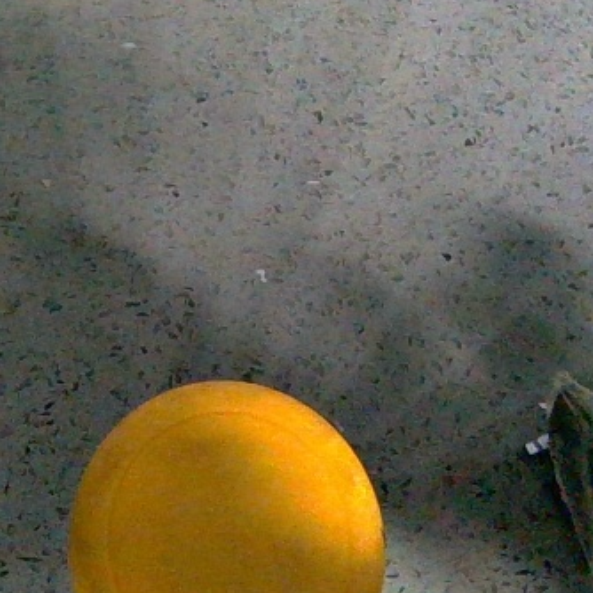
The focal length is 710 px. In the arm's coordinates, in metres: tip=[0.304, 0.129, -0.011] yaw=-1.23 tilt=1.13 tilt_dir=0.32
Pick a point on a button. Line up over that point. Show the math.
Button: at (226, 522)
Going straight down, the gripper lands at: (258, 401)
Offset right in the picture ~ -0.006 m
Offset up in the picture ~ -0.020 m
Picture right, in the arm's axes = (cos(yaw), sin(yaw)) = (cos(-1.23), sin(-1.23)) = (0.334, -0.942)
Picture up, in the arm's axes = (-sin(yaw), cos(yaw)) = (0.942, 0.334)
Move = offset right * picture right + offset up * picture up = -0.006 * (0.334, -0.942) + (-0.020) * (0.942, 0.334) = (-0.021, -0.001) m
New position = tip + move = (0.304, 0.129) + (-0.021, -0.001) = (0.283, 0.128) m
Distance to move = sqrt((-0.021)**2 + (-0.001)**2) = 0.021 m
Lined up already (within 0.02 m)? 0.021 >= 0.02, so no
